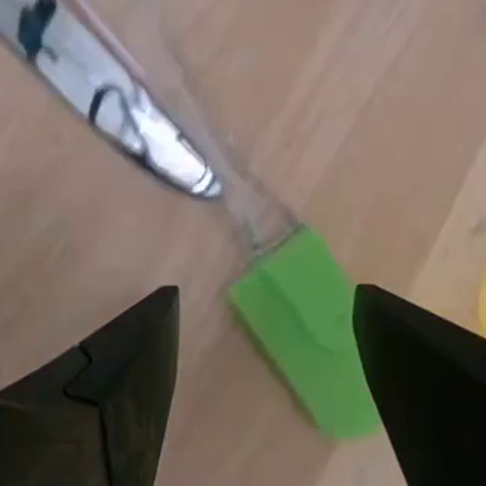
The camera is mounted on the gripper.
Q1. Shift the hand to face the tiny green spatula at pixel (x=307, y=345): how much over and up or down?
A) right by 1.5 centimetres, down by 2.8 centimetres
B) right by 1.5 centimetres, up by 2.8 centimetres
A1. A) right by 1.5 centimetres, down by 2.8 centimetres

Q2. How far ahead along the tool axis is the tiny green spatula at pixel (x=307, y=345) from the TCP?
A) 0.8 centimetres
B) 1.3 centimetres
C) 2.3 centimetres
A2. C) 2.3 centimetres

